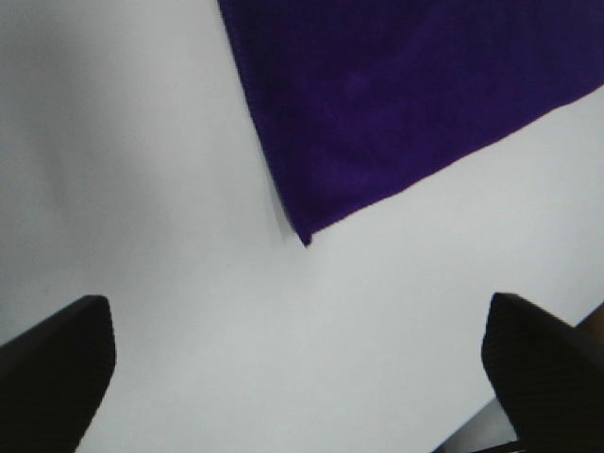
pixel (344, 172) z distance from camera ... 21.6 centimetres.
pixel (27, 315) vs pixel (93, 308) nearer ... Pixel (93, 308).
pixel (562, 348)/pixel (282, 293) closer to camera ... Pixel (562, 348).
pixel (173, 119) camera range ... 17.4 centimetres.
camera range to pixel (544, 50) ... 30.9 centimetres.
